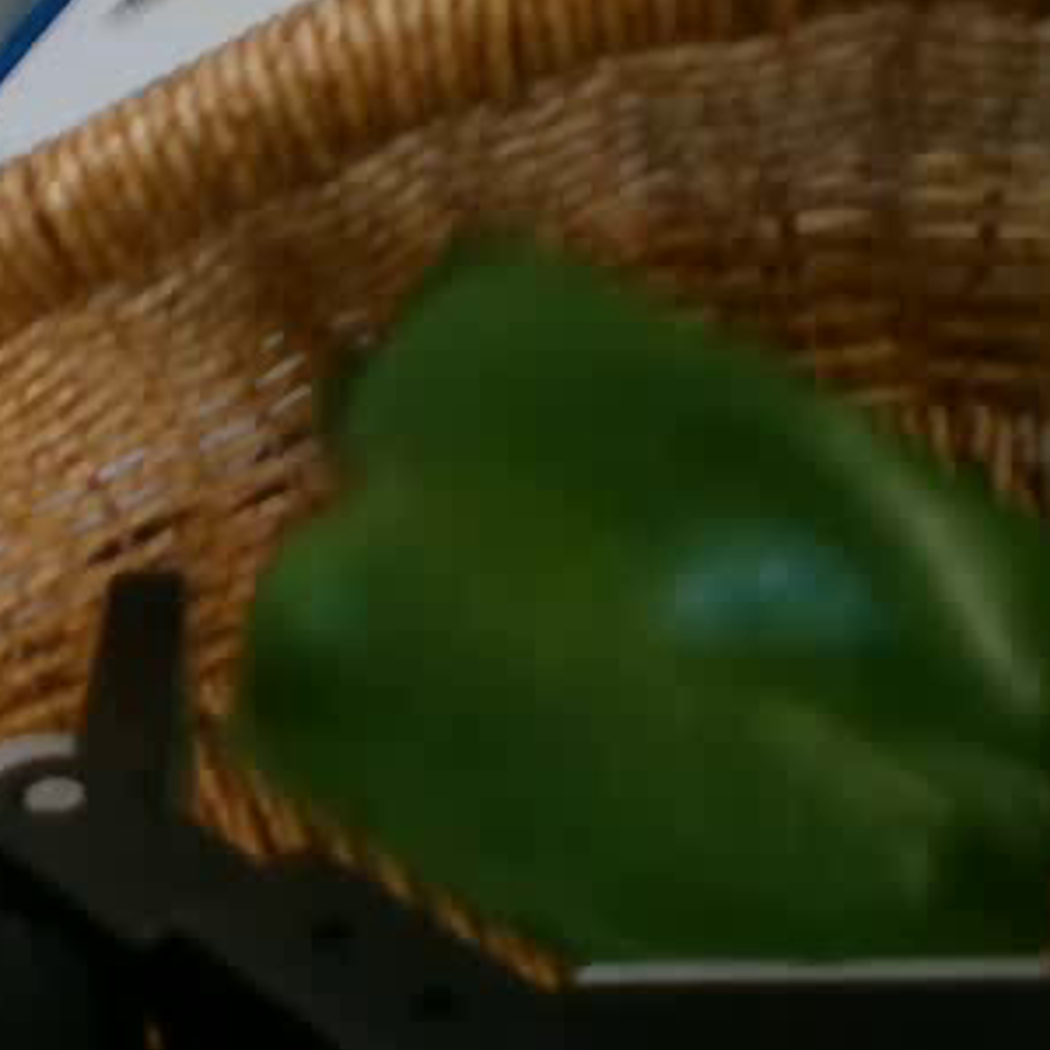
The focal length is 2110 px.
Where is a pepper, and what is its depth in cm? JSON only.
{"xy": [677, 656], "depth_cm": 19.3}
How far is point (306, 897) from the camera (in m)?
0.115
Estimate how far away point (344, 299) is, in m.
0.229
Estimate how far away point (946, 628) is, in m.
0.191
